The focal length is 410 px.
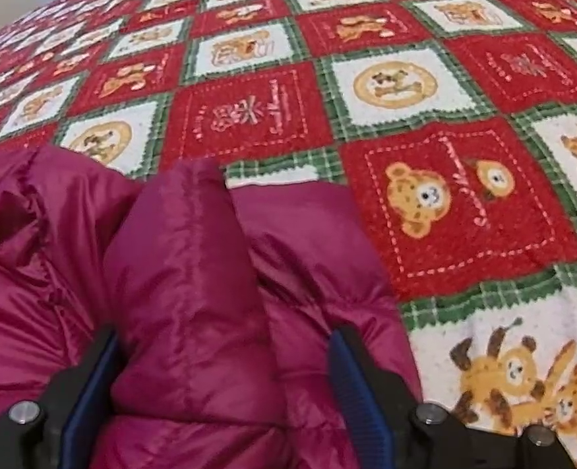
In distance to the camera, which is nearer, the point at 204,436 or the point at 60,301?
the point at 204,436

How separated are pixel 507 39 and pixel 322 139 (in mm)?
168

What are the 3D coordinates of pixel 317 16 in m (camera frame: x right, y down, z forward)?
(0.029, -0.176, 0.291)

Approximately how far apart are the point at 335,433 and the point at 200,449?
0.037 meters

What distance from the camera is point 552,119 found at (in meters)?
0.167

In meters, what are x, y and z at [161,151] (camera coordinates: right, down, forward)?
(-0.068, -0.046, 0.206)

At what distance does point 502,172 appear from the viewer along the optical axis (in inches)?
6.08

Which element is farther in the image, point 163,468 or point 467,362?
point 467,362

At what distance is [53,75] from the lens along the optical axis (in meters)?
0.327

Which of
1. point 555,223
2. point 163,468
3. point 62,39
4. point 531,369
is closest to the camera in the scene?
point 163,468

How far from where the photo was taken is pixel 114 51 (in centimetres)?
32.7

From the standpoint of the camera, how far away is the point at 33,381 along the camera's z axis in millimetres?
93

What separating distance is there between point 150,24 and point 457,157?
1.154 ft

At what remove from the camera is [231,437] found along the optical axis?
0.250 ft

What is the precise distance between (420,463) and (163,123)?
218 mm

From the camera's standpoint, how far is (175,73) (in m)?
0.265

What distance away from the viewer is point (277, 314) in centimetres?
12.1

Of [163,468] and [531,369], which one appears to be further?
[531,369]

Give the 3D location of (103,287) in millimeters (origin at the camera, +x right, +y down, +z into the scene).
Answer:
(-57, 17, 113)

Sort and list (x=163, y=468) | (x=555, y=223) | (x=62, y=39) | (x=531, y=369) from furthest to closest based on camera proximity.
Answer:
(x=62, y=39), (x=555, y=223), (x=531, y=369), (x=163, y=468)

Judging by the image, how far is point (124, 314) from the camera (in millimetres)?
100

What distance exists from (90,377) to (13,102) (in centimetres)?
35.5

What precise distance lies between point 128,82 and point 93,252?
0.671 feet
